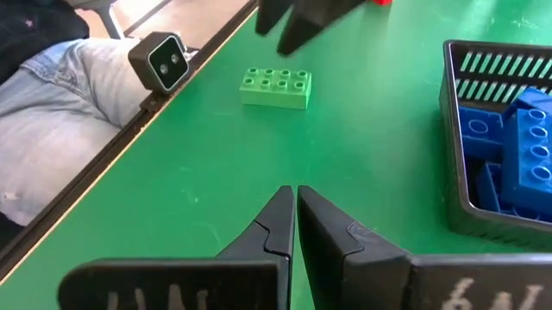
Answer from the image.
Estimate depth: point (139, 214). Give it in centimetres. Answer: It's 21.6 cm away.
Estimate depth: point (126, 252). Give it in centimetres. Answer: It's 19.9 cm away.
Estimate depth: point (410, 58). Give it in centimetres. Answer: It's 29.4 cm away.
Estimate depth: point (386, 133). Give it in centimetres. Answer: It's 24.0 cm away.
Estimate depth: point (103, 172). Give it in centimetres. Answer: It's 24.5 cm away.
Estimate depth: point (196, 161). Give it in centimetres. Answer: It's 24.1 cm away.
